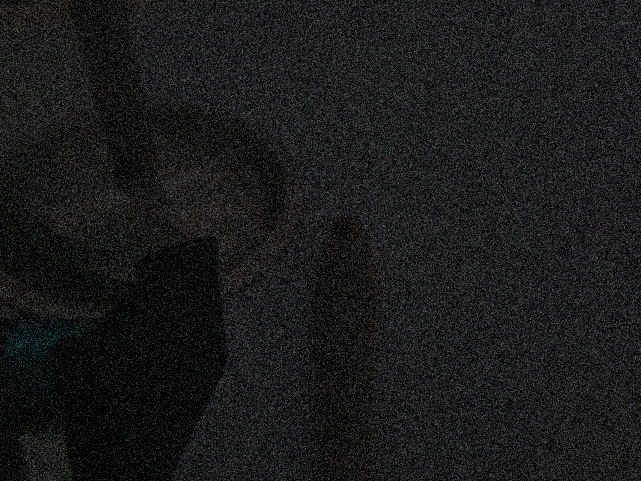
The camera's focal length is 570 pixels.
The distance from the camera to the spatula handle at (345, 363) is 208 mm.
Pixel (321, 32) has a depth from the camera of 400 mm.
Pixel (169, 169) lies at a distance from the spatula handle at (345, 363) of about 130 mm.
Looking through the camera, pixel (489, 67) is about 381 mm away.
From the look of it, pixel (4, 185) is 270 mm from the camera.
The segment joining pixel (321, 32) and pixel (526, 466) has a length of 313 mm.
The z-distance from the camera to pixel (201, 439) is 199 mm.
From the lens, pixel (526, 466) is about 194 mm away.
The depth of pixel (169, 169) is 276 mm.
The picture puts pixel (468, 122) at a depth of 336 mm.
